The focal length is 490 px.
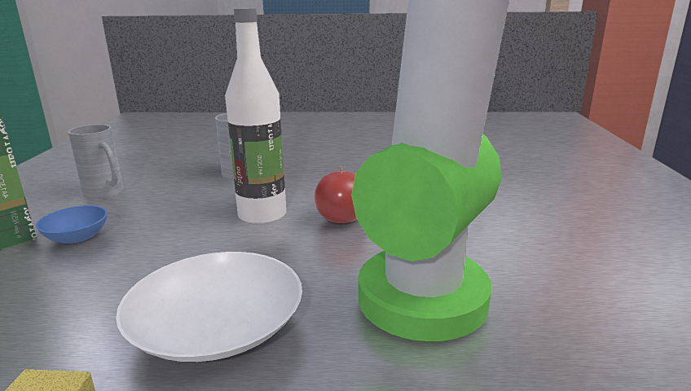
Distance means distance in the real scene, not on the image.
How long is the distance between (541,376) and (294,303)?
0.790 feet

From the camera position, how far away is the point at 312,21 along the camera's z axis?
1312mm

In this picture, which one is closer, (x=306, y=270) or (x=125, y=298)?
(x=125, y=298)

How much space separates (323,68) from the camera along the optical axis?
1.359 metres

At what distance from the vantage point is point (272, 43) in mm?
1339

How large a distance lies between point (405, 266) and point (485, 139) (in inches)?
6.02

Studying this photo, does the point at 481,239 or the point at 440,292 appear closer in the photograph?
the point at 440,292

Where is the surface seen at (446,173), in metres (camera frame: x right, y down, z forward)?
(0.086, -0.019, 0.422)

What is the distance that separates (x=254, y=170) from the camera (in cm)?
70.8

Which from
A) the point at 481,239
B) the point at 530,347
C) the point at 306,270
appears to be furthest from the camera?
the point at 481,239

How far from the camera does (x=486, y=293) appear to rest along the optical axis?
0.504 meters

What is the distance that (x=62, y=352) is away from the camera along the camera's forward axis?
0.479 metres

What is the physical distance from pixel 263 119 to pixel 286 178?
0.240 metres

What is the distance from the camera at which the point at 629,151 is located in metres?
1.037

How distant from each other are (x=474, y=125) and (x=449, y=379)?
22.8 cm

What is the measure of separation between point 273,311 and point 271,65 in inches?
38.51

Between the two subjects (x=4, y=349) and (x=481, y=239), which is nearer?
(x=4, y=349)

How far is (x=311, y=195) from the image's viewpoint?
2.742 feet

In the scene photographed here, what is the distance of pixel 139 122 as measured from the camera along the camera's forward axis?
1.319 meters

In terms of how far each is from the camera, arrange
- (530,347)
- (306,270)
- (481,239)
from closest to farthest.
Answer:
(530,347) < (306,270) < (481,239)

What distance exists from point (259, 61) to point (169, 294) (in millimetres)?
332

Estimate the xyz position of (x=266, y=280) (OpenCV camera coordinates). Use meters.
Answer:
(-0.091, 0.097, 0.562)

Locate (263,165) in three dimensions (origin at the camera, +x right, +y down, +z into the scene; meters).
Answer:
(-0.118, -0.043, 0.708)
